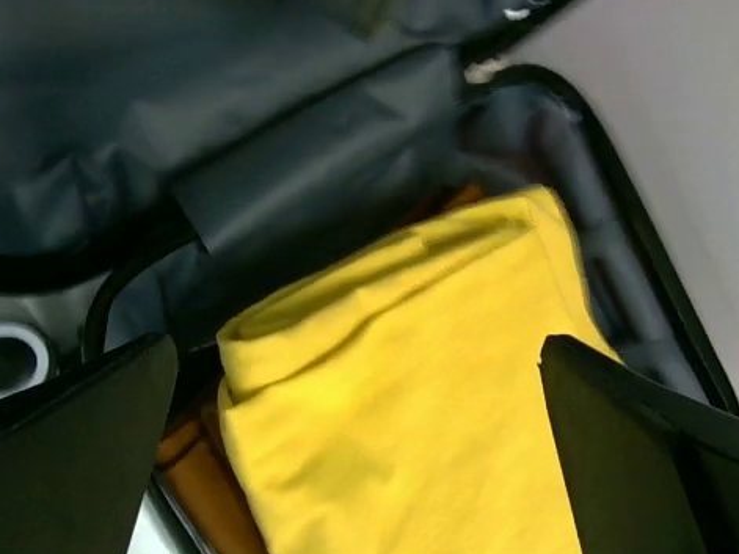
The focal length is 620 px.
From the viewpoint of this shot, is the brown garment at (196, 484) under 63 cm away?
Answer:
Yes
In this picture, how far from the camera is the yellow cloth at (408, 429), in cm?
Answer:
37.1 cm.
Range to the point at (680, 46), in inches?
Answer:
I'd estimate 19.4 in.
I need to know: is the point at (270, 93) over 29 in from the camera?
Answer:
No
